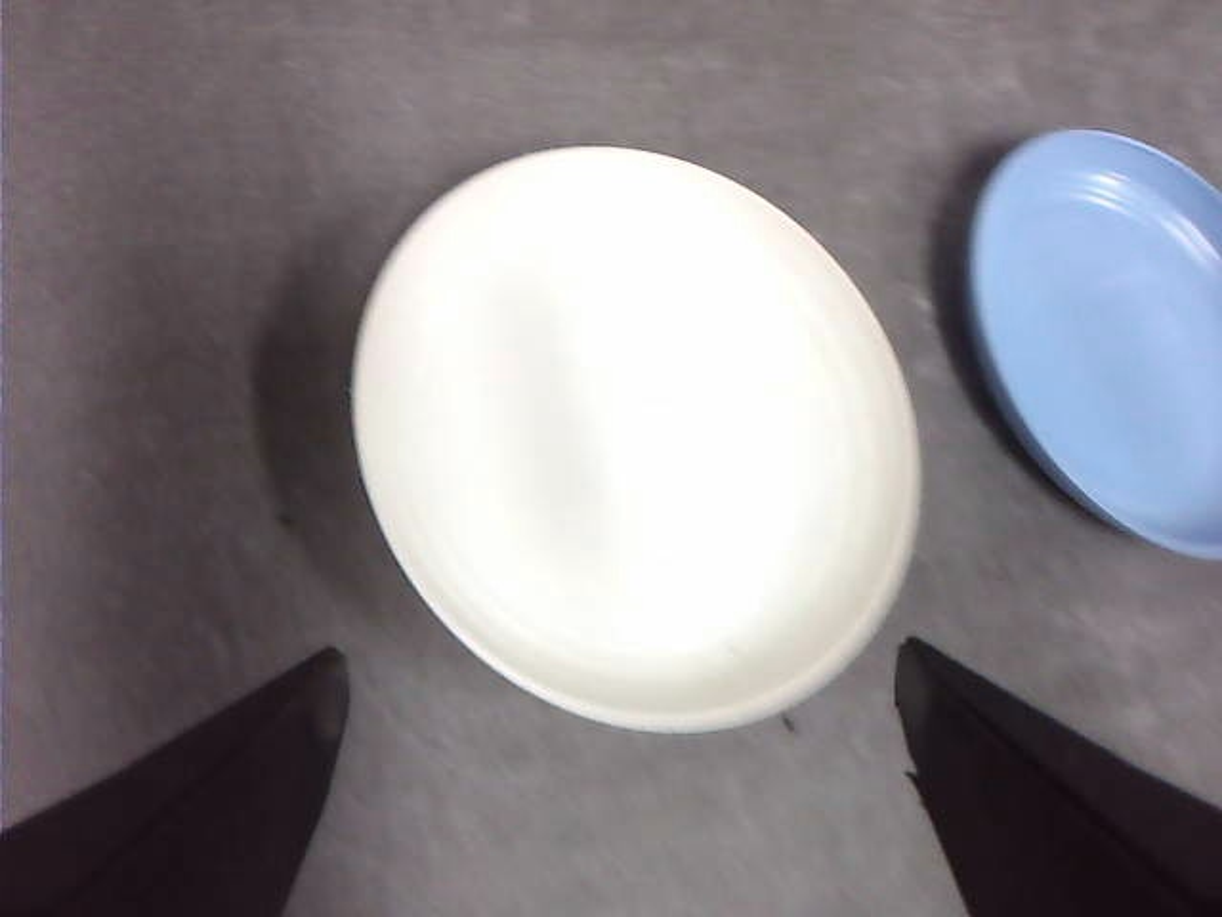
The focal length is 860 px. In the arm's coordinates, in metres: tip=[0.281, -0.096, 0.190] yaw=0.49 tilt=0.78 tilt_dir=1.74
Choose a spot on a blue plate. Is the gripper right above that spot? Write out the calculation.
Blue plate: pixel (1108, 325)
Where the gripper would land: (472, 743)
Error right in the image ≈ 0.283 m
Error up in the image ≈ 0.189 m
Image right, in the arm's axes = (cos(yaw), sin(yaw)) = (cos(0.49), sin(0.49)) = (0.882, 0.471)
Image up, in the arm's axes = (-sin(yaw), cos(yaw)) = (-0.471, 0.882)
Move = error right × image right + error up × image up = 0.283 × (0.882, 0.471) + 0.189 × (-0.471, 0.882) = (0.161, 0.300) m
Target = tip + move = (0.281, -0.096) + (0.161, 0.300) = (0.442, 0.204) m
Length of the move = √(0.161² + 0.300²) = 0.340 m
Lined up (within 0.02 m)? 0.340 ≥ 0.02, so no
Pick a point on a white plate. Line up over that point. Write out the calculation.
White plate: pixel (631, 430)
Where the gripper would land: (472, 743)
Error right in the image ≈ 0.049 m
Error up in the image ≈ 0.110 m
Image right, in the arm's axes = (cos(yaw), sin(yaw)) = (cos(0.49), sin(0.49)) = (0.882, 0.471)
Image up, in the arm's axes = (-sin(yaw), cos(yaw)) = (-0.471, 0.882)
Move = error right × image right + error up × image up = 0.049 × (0.882, 0.471) + 0.110 × (-0.471, 0.882) = (-0.009, 0.120) m
Target = tip + move = (0.281, -0.096) + (-0.009, 0.120) = (0.272, 0.024) m
Length of the move = √((-0.009)² + 0.120²) = 0.120 m
Lined up before the move (within 0.02 m)? 0.120 ≥ 0.02, so no
